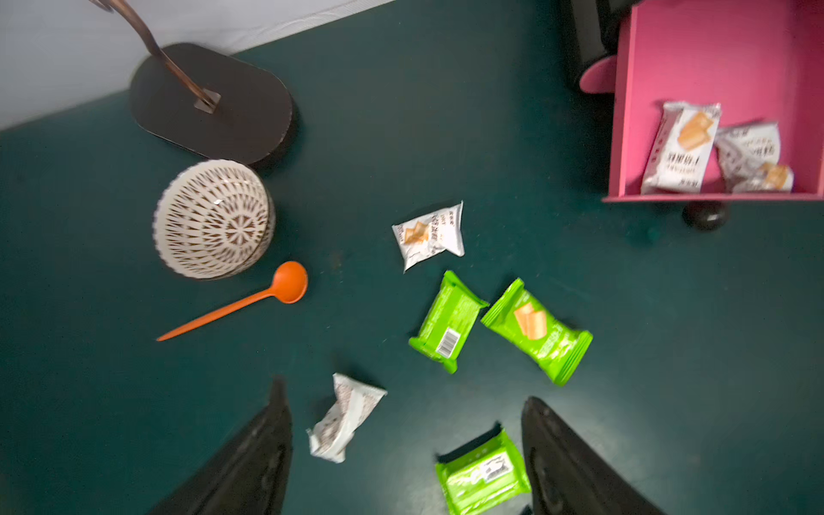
Q: Which of the green packet at (483,477) or the flat white packet at (430,234) leaves more empty space between itself and the top of the image?
A: the green packet
Q: Sweeping your gaze down the frame from its upper edge, which would you notice first, the crumpled white packet at (344,419) or the flat white packet at (430,234)?
A: the flat white packet
Q: Which gripper side, right or left, should face away from the green packet at (483,477) for a sideways push, as the camera sees it?
A: left
